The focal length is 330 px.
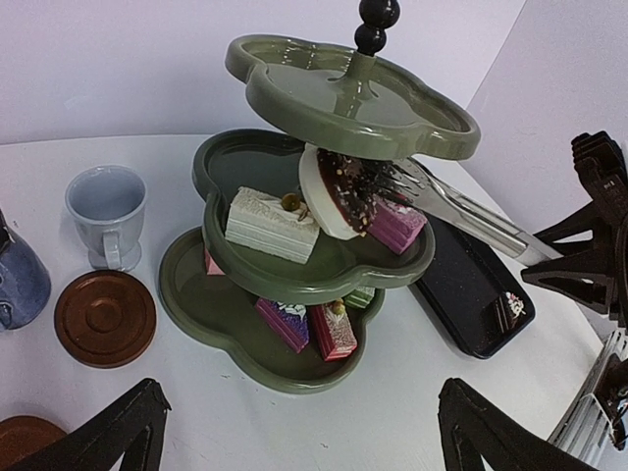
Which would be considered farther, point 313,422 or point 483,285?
point 483,285

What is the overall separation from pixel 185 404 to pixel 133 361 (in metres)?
0.07

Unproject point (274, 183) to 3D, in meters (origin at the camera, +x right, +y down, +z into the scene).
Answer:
(-0.029, -0.043, 0.316)

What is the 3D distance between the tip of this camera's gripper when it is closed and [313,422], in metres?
0.24

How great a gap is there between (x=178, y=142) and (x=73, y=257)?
28.6cm

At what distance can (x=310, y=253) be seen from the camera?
23.9cm

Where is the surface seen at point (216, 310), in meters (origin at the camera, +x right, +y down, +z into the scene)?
(-0.094, 0.086, 0.339)

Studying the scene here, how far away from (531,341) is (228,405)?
1.654 ft

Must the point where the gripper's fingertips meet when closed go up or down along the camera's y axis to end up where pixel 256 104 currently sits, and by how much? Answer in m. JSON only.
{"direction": "up", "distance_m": 0.122}

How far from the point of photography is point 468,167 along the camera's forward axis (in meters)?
0.91

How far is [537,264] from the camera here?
20.6cm

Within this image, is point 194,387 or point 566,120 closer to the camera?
point 194,387

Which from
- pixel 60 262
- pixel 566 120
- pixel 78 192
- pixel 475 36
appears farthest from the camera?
pixel 475 36

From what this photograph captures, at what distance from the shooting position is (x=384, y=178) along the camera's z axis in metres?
0.21

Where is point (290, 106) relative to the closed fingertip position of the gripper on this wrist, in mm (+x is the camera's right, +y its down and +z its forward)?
(-7, -116, 69)

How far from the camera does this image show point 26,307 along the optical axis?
24.1cm

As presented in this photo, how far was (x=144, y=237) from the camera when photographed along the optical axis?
380 millimetres

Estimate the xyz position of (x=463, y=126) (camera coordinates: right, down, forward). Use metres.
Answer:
(0.122, -0.080, 0.229)

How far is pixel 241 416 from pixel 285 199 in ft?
0.67

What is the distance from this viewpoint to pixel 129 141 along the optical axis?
1.632 ft

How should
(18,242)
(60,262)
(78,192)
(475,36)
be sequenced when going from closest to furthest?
(18,242)
(78,192)
(60,262)
(475,36)

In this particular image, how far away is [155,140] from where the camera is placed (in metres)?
0.52

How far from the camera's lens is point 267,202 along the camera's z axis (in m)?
0.24

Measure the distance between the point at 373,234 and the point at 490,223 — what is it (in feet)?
0.37

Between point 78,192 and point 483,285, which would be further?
point 483,285

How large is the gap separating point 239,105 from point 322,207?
1.532ft

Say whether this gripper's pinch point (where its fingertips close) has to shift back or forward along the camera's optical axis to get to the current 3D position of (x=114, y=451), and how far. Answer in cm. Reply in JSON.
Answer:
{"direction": "back", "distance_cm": 3.3}
